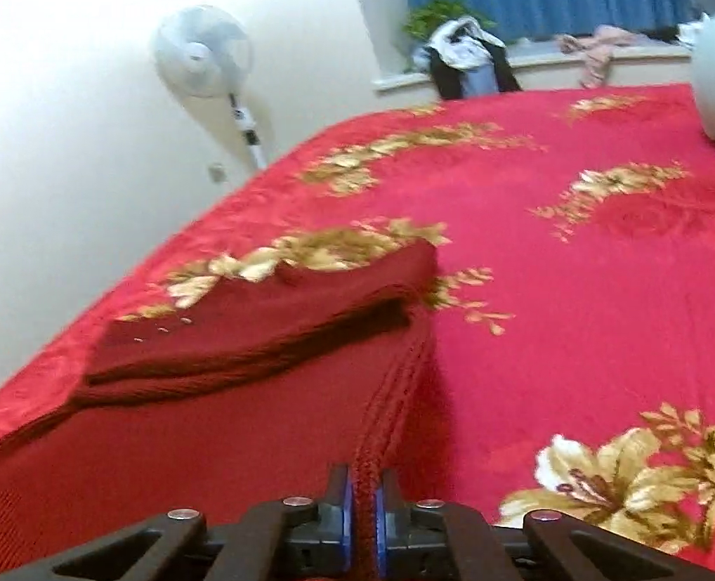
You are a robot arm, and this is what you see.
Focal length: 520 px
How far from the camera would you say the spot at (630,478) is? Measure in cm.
Around 30.8 cm

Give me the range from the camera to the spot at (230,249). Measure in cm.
Around 94.8 cm

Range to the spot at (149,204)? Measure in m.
Around 2.052 m

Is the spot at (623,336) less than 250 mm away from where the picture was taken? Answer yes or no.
No

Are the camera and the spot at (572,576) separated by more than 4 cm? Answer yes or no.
Yes

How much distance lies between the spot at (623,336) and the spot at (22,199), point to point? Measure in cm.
Around 180.2 cm

